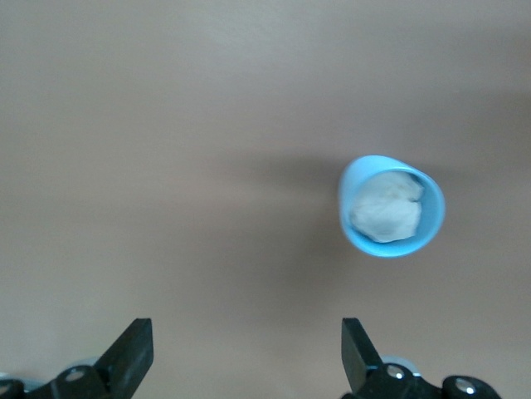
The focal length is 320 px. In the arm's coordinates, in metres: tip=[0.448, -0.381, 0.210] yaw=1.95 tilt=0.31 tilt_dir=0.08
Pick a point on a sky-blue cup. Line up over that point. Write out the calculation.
Sky-blue cup: pixel (354, 179)
Spot straight below the gripper: (276, 187)
Error right in the image ≈ 0.075 m
Error up in the image ≈ 0.031 m
Image right, in the arm's axes = (cos(yaw), sin(yaw)) = (cos(1.95), sin(1.95)) = (-0.370, 0.929)
Image up, in the arm's axes = (-sin(yaw), cos(yaw)) = (-0.929, -0.370)
Move = error right × image right + error up × image up = 0.075 × (-0.370, 0.929) + 0.031 × (-0.929, -0.370) = (-0.057, 0.058) m
New position = tip + move = (0.448, -0.381) + (-0.057, 0.058) = (0.391, -0.323) m
Length of the move = √((-0.057)² + 0.058²) = 0.081 m
Lined up to begin with (within 0.02 m)? 0.081 ≥ 0.02, so no
